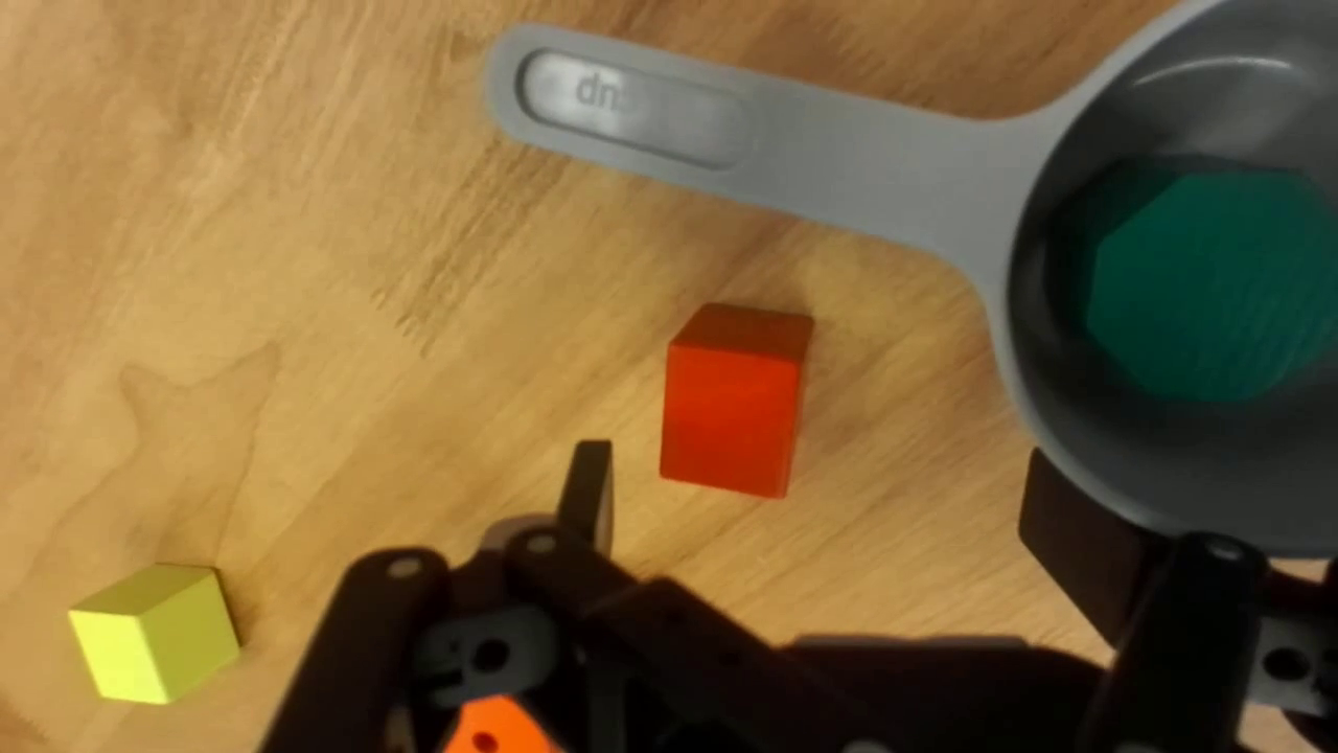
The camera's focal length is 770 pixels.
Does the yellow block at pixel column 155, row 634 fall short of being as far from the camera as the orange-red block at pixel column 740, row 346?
No.
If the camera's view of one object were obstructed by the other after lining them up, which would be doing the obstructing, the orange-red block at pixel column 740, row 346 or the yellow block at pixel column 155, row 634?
The orange-red block.
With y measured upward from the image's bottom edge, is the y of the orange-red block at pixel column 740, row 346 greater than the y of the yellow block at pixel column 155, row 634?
Yes.
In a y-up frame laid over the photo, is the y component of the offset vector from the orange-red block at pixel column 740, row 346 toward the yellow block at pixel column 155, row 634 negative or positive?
Negative.
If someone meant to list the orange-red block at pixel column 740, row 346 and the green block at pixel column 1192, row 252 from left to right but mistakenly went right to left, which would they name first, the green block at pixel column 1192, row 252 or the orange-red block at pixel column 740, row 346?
The green block.
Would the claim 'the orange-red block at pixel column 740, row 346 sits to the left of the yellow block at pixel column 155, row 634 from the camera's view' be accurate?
No.
